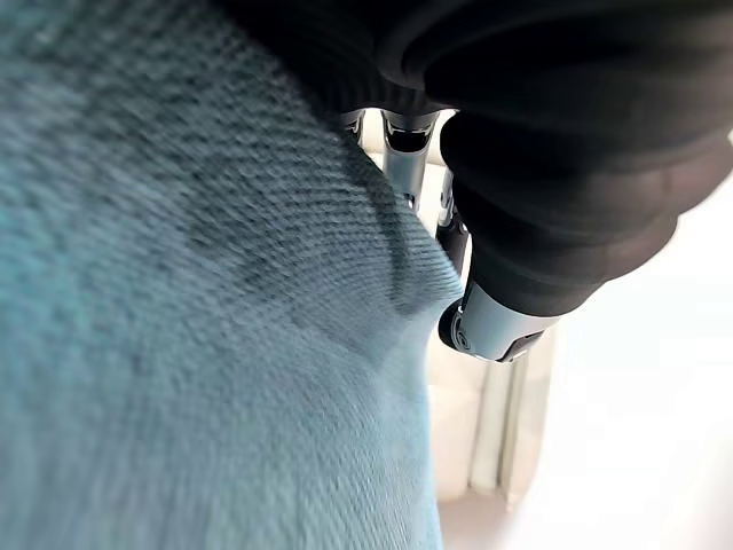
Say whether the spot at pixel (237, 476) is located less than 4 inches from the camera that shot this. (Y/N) Y
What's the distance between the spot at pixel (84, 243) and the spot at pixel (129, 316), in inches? roughly 0.5 inches
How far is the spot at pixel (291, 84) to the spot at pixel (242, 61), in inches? roughly 0.3 inches
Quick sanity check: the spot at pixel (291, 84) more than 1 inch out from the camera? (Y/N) Y
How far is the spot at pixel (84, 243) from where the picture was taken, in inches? roughly 1.9 inches
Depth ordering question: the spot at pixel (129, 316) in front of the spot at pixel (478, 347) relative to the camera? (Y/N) Y
